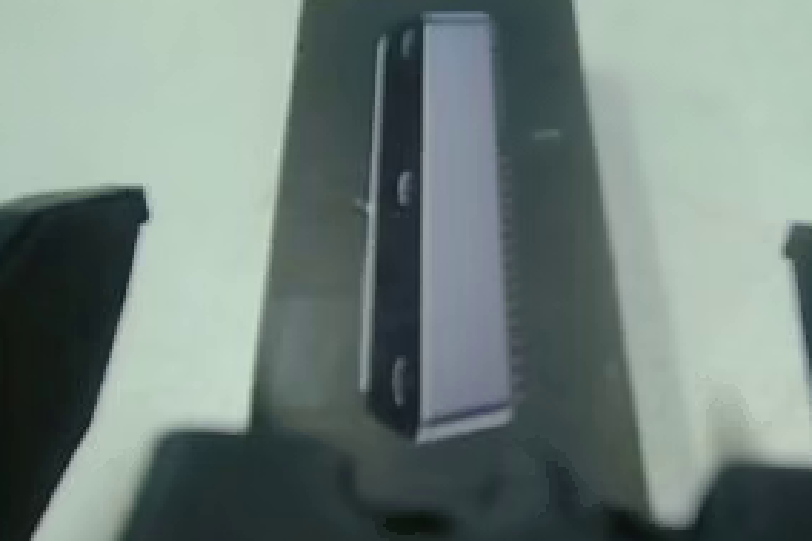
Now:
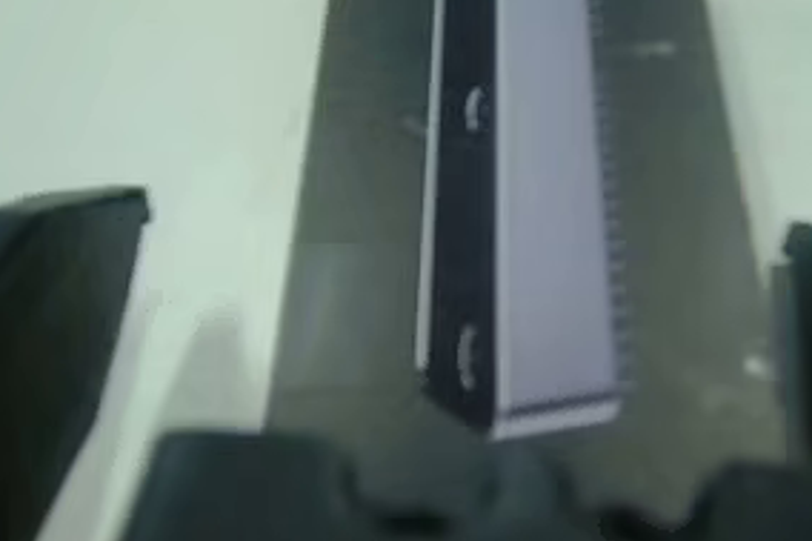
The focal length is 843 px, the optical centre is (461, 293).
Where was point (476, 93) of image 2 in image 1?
[406, 174]
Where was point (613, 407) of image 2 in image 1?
[508, 414]
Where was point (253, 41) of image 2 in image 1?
[229, 131]
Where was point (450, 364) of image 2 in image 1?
[386, 387]
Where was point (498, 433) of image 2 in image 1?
[421, 438]
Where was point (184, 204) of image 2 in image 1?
[175, 270]
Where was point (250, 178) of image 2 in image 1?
[229, 246]
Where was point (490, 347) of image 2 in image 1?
[416, 372]
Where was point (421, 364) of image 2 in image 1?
[364, 388]
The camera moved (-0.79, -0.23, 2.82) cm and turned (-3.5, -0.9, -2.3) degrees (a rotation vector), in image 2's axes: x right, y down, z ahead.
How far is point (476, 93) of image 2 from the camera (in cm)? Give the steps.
Match in image 1: (406, 174)
Lens distortion: small
Without the rotation = (406, 174) rotated by (3.5, 0.9, 2.3) degrees = (425, 119)
Disparity in x = 425 − 476 = -51 px
Pixels from centre = 425 − 461 = -36 px
Depth = (focal length × move right − pixels from centre × move ahead) / disparity = (843 × (-0.79) − (-36) × 2.82) / (-51) = (-665.97 − (-101.52)) / (-51) = -564.45 / (-51) = 11.1 cm
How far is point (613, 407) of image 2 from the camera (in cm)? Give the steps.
Match in image 1: (508, 414)
Lens distortion: small
Without the rotation = (508, 414) rotated by (3.5, 0.9, 2.3) degrees = (517, 364)
Disparity in x = 517 − 613 = -96 px
Pixels from centre = 517 − 461 = 56 px
Depth = (focal length × move right − pixels from centre × move ahead) / disparity = (843 × (-0.79) − 56 × 2.82) / (-96) = (-665.97 − 157.92) / (-96) = -823.89 / (-96) = 8.6 cm
